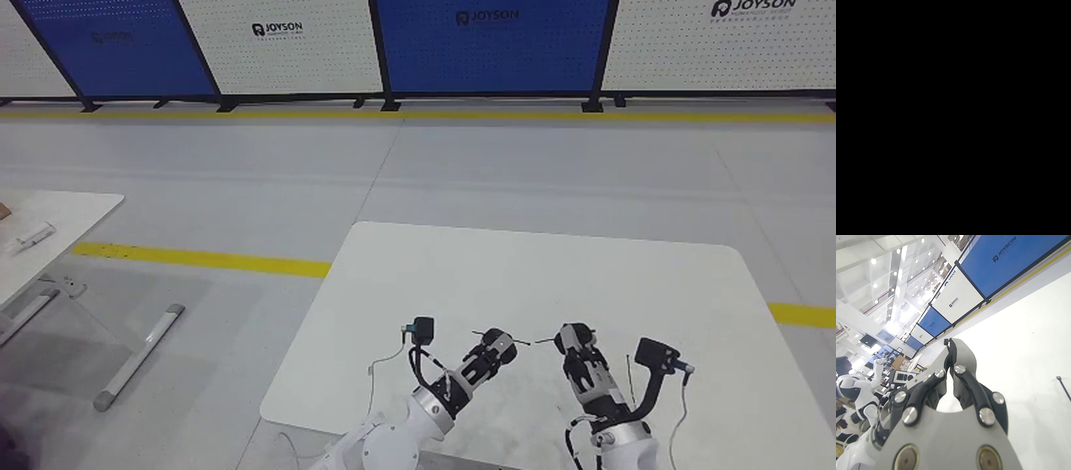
[INFO] depth excess of the spot at pixel x=877, y=293 over the spot at pixel x=873, y=337: 1.48 m
[INFO] larger camera distance the spot at pixel x=1031, y=464 or the spot at pixel x=864, y=331: The spot at pixel x=864, y=331
[INFO] the spot at pixel x=866, y=273 depth (from camera): 4.81 m
[INFO] closer one (the spot at pixel x=998, y=302, the spot at pixel x=874, y=284): The spot at pixel x=998, y=302
